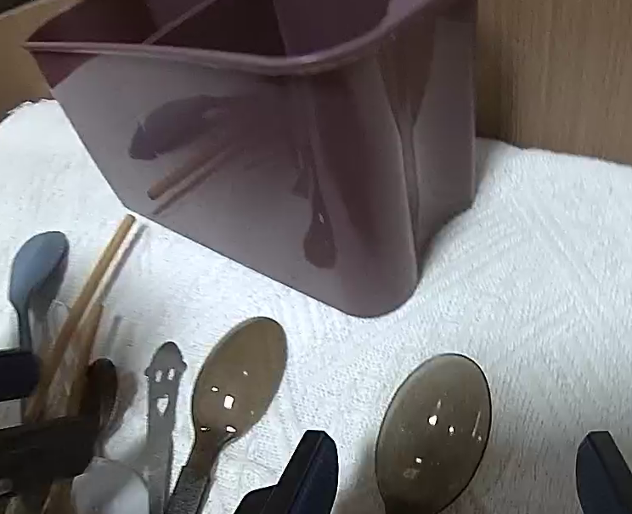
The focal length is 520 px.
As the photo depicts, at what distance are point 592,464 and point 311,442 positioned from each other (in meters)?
0.061

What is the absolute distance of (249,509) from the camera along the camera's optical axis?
3.54 inches

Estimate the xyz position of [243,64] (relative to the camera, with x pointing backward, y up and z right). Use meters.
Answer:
(-0.112, 0.043, -0.018)

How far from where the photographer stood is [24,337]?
212mm

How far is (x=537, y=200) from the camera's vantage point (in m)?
0.195

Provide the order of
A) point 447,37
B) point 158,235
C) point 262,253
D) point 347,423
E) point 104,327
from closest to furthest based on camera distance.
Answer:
point 447,37, point 347,423, point 262,253, point 104,327, point 158,235

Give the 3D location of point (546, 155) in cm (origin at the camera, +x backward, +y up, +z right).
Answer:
(-20.8, 4.6, 9.8)

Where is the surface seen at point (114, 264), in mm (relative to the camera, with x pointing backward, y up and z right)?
(-236, -2, -97)

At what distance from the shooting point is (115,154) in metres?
0.212

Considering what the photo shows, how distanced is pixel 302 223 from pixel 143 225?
0.123 m

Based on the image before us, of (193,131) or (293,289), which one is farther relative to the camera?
(293,289)

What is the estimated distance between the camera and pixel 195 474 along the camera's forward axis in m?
0.159

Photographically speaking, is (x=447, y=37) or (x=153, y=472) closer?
(x=447, y=37)

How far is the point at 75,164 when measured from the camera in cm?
30.7

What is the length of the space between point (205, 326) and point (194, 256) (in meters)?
0.039

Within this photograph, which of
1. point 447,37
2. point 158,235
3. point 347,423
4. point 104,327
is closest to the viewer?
point 447,37

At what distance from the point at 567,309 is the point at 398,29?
11.0 cm

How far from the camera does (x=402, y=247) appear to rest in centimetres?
16.1

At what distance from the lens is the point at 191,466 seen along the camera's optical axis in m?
0.161

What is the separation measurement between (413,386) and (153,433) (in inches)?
3.74

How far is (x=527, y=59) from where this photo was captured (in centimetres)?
19.1

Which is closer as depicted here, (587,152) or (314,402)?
(314,402)

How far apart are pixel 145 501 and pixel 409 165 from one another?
13.7 cm
